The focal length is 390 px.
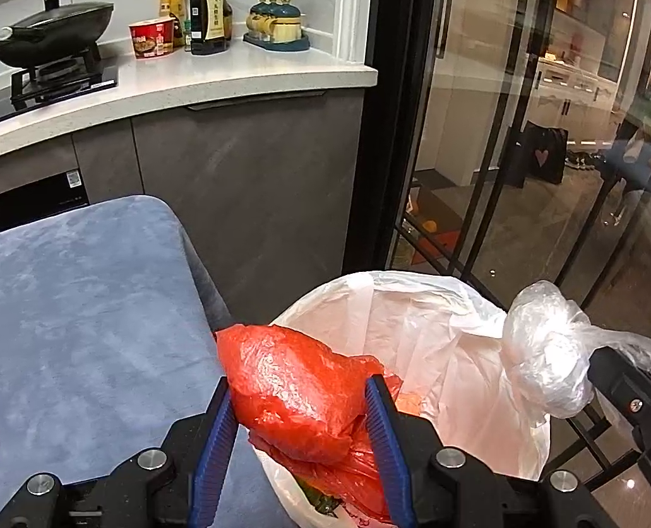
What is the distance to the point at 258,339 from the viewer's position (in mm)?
117

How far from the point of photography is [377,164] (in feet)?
3.03

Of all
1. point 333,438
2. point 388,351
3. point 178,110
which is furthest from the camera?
point 178,110

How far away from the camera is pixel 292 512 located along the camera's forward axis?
0.21 meters

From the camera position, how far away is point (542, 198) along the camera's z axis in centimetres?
57.7

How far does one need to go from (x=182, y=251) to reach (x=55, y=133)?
0.43 metres

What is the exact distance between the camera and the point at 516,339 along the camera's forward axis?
17.1 centimetres

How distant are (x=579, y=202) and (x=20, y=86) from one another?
3.721ft

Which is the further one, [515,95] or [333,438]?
[515,95]

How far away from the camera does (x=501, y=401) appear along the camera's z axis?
0.32 m

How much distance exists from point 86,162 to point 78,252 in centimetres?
36.9

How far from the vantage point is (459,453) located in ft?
0.24

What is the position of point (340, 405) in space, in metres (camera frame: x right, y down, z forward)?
(0.005, 0.041, 0.107)

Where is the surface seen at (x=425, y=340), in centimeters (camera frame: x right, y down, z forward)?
(10.4, 7.8, 38.9)

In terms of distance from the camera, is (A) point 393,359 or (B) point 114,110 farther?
(B) point 114,110

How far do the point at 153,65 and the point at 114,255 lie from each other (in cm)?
64.9

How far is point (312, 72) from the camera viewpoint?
73.8 cm

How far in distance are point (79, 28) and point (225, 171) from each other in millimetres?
492

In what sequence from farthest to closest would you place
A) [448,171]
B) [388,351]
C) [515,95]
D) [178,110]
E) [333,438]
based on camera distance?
1. [448,171]
2. [178,110]
3. [515,95]
4. [388,351]
5. [333,438]

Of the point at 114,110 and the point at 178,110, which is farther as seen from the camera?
the point at 178,110

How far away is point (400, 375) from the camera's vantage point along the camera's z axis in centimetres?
42.8

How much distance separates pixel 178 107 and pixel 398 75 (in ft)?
1.53

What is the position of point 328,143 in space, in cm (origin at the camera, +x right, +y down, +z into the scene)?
(1.0, -28.0, 87.6)
